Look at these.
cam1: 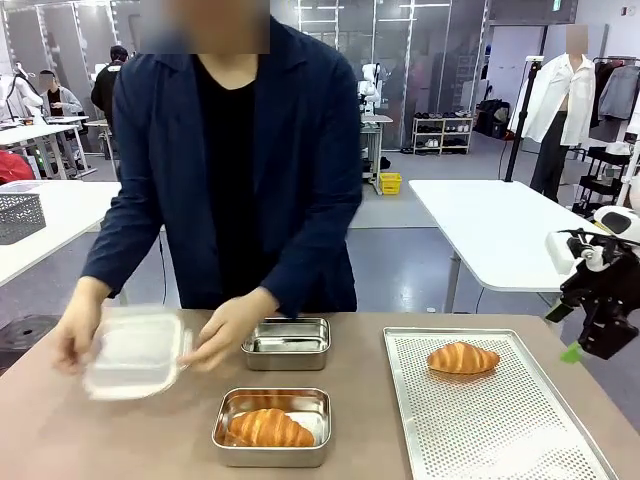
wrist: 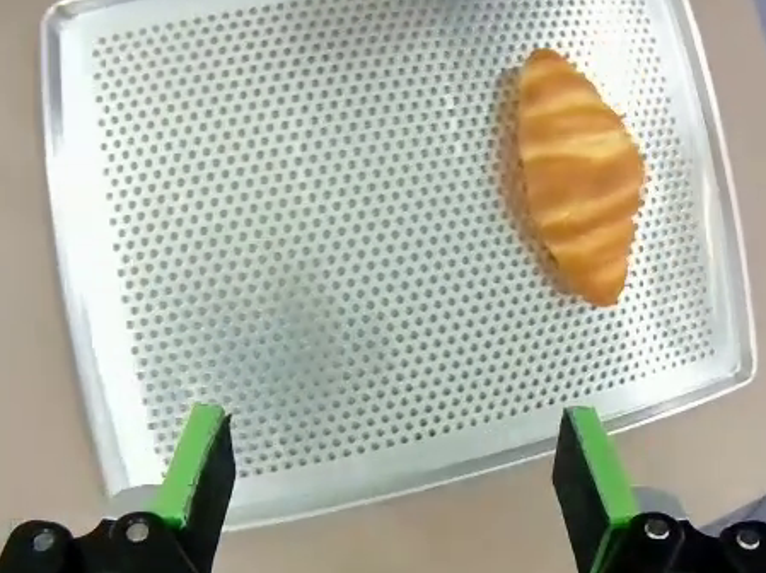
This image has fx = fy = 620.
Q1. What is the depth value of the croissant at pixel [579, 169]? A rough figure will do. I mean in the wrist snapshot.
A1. 30 cm

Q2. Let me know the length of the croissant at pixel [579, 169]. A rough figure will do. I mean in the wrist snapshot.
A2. 14 cm

